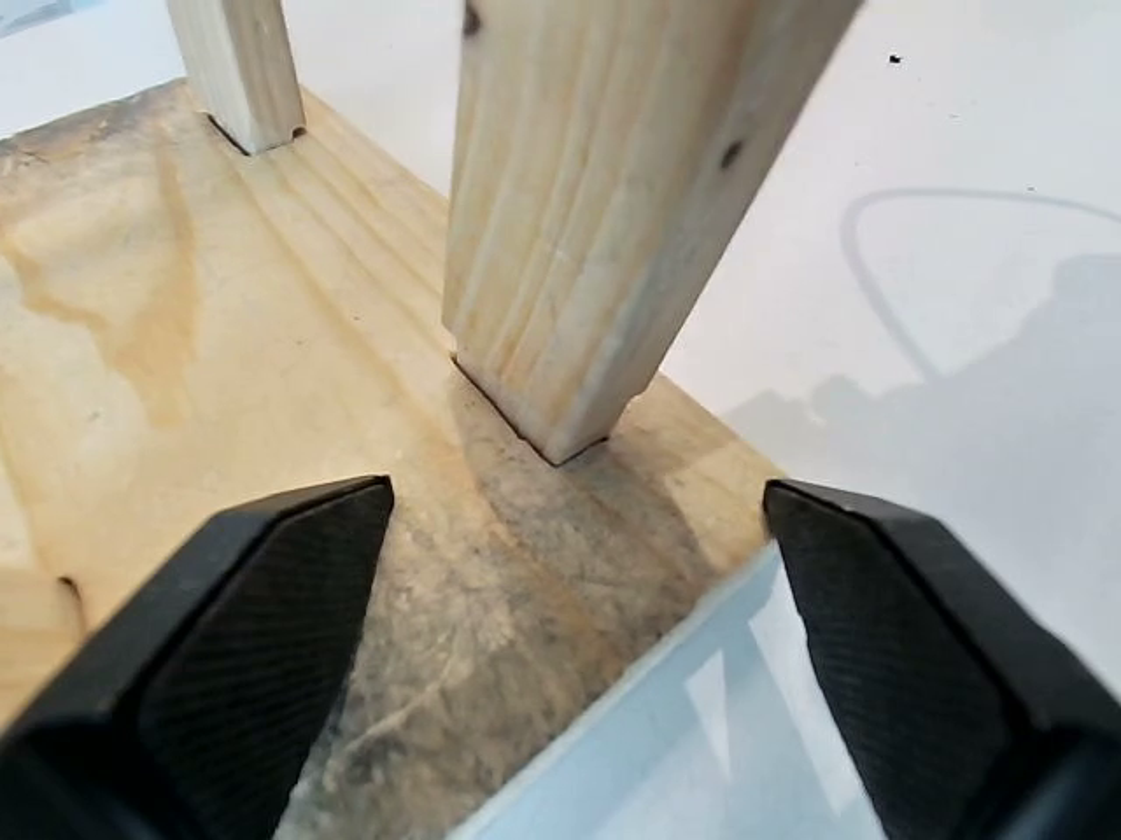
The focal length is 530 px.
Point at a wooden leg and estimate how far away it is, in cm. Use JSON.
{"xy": [624, 123], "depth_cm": 6.4}
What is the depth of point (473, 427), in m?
0.11
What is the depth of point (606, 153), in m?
0.07
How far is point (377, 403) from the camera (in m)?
0.11
